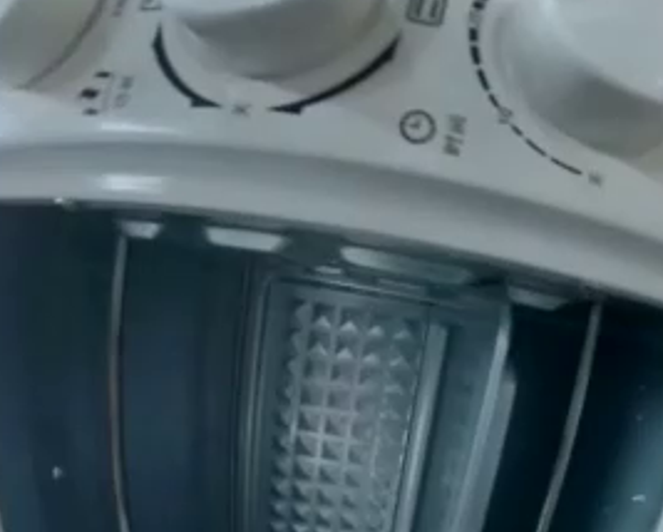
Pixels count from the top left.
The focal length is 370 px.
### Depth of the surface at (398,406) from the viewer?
0.303 meters.

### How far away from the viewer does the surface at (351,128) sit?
0.081 meters.

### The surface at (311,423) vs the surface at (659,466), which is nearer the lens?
The surface at (659,466).

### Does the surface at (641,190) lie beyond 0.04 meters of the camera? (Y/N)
Y.

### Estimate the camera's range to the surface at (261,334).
0.337 meters.

